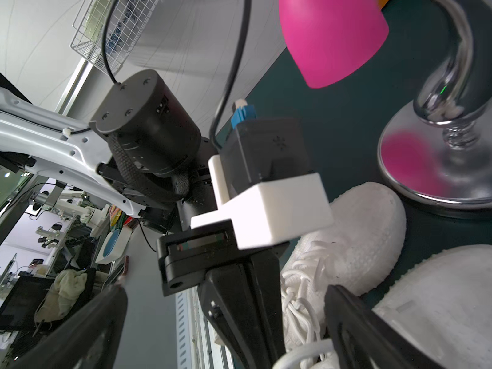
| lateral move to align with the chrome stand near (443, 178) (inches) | right: 8.7 |
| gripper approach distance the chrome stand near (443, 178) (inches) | 4.9 |
